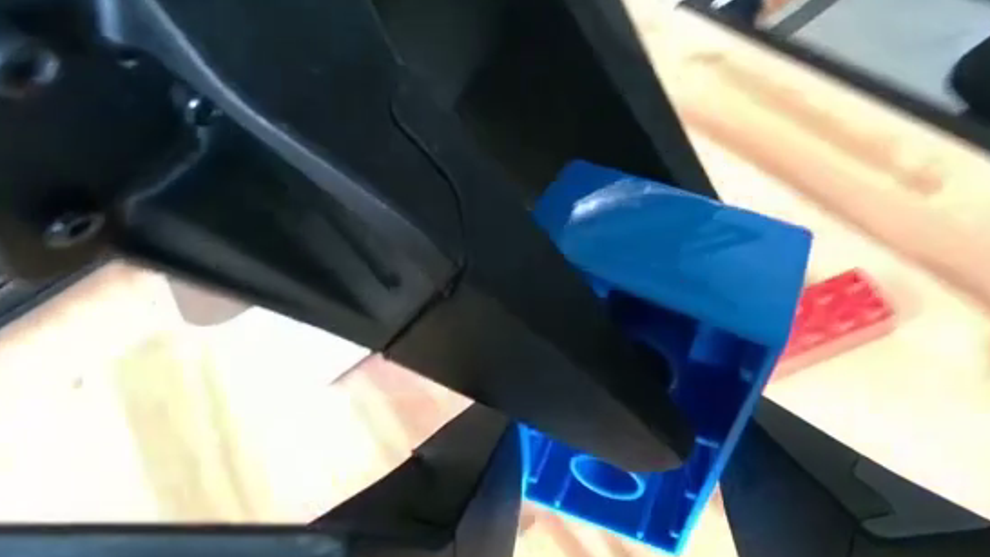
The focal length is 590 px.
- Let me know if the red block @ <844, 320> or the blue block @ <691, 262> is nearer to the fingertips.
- the blue block
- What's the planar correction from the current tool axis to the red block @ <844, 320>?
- right by 123 mm, down by 46 mm
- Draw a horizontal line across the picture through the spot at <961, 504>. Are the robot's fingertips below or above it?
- above
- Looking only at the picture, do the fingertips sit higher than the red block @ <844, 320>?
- no
